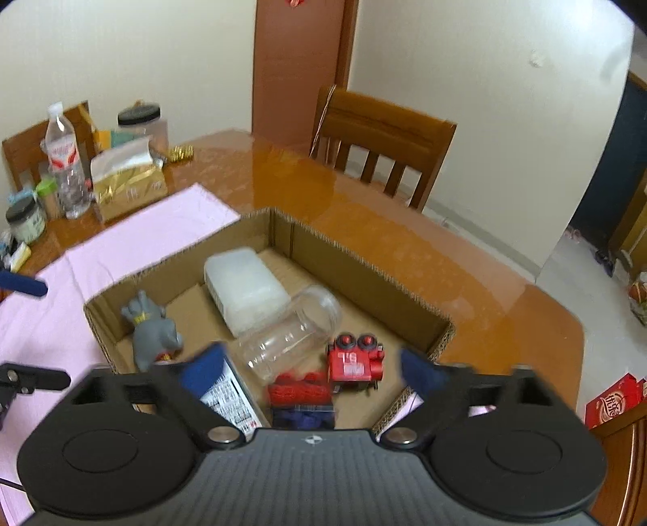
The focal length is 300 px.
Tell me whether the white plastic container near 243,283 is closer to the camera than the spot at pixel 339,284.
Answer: yes
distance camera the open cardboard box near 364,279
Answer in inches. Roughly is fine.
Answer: 12 in
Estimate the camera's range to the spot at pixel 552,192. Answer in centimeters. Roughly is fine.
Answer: 134 cm
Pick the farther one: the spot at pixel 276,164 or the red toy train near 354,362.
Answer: the spot at pixel 276,164
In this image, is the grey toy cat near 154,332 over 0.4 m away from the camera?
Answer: no
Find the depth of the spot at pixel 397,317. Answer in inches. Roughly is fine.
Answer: 12 in
